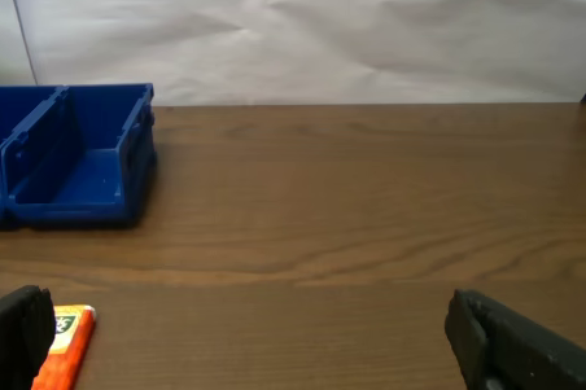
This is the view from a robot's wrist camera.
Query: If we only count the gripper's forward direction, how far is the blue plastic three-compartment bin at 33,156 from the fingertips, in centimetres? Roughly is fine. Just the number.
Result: 26
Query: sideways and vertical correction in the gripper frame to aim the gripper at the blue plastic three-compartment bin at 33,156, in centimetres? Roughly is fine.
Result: left 20, down 10
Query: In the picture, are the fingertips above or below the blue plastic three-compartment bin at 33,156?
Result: below
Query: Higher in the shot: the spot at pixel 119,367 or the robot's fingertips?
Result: the robot's fingertips
